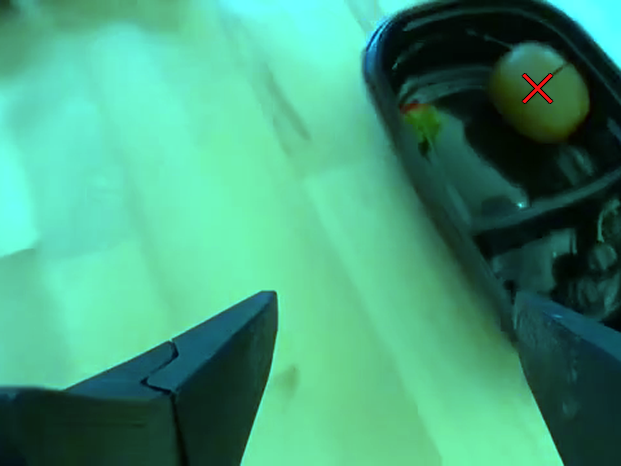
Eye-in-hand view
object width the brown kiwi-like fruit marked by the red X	65 mm
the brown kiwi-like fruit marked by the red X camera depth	251 mm
